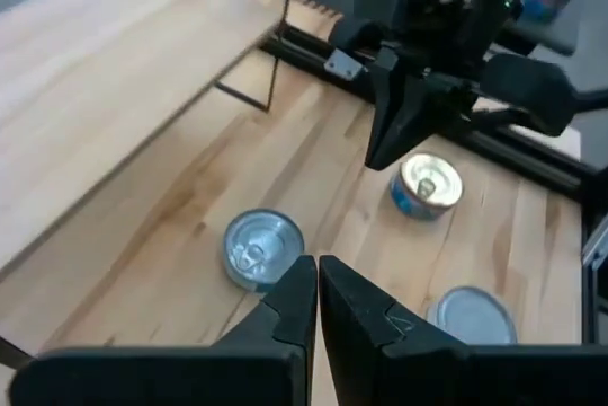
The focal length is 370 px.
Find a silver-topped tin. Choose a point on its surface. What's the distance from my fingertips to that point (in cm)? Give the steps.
Where the fingertips would meet: pixel (318, 270), depth: about 11.0 cm
Silver-topped tin: pixel (467, 314), depth: about 37.8 cm
Forward = object depth - fingertip depth = 37.8 - 11.0 = 26.8 cm
Right of the fingertips: about 18.1 cm
Down from the fingertips: about 9.3 cm
Straight-line distance = sqrt(forward^2 + right^2 + down^2) = sqrt(26.8^2 + 18.1^2 + 9.3^2) = 33.7 cm
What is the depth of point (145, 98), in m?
0.303
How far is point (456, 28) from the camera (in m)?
0.227
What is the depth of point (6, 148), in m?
0.256
